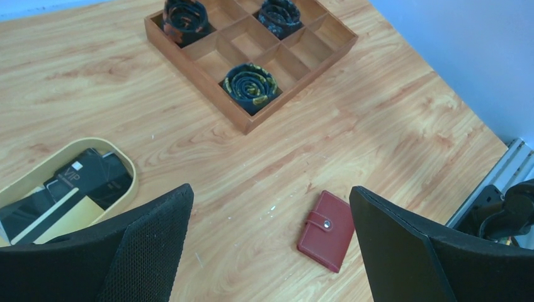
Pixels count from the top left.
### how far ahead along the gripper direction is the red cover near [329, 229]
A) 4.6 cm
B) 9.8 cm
B

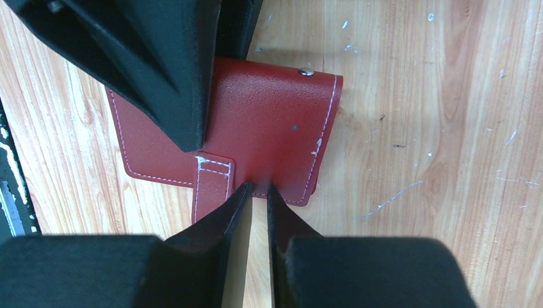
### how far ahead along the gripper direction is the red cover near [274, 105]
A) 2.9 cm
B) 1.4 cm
B

